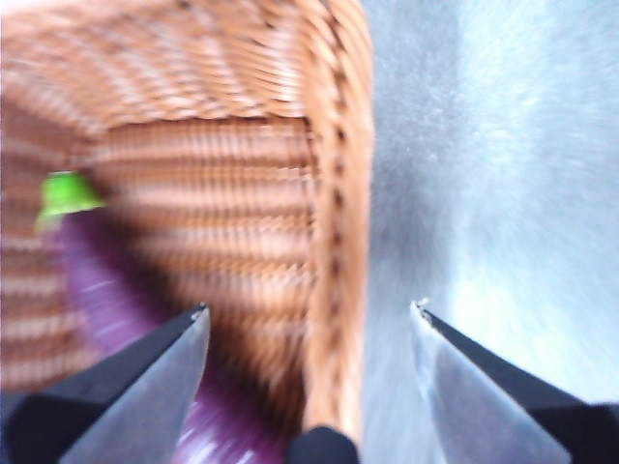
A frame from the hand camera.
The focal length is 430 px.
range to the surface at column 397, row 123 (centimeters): 18.8
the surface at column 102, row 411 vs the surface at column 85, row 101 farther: surface at column 85, row 101
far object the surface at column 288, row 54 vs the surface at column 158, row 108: surface at column 158, row 108
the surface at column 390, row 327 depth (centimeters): 18.9
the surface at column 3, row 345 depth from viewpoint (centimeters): 19.7
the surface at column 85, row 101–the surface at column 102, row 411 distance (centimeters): 17.1
